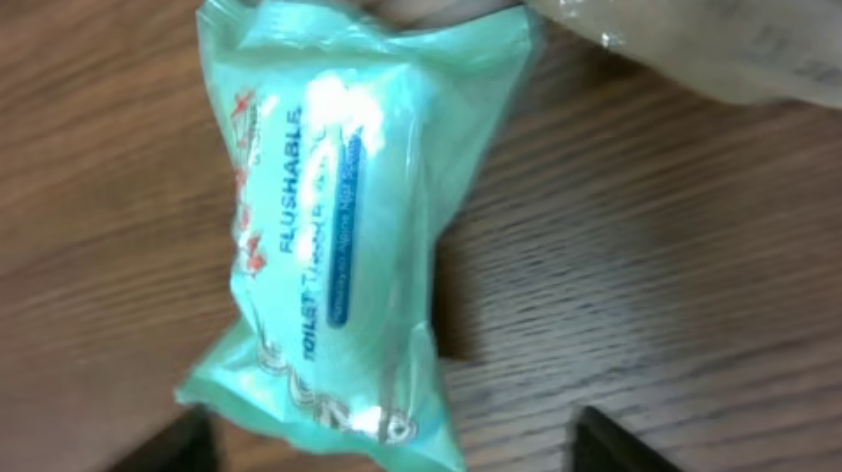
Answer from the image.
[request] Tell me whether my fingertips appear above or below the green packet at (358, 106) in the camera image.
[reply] Below.
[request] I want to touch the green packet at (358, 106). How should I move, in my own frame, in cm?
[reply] 0.6 cm left, 4.6 cm up, 3.8 cm forward.
